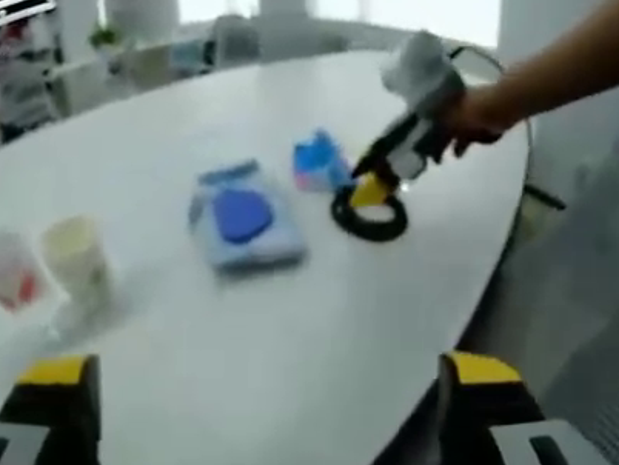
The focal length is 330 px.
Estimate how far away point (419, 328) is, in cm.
27.8
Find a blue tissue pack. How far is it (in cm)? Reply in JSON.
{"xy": [242, 224], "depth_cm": 40.2}
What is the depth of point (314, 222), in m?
0.42
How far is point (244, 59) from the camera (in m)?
2.29
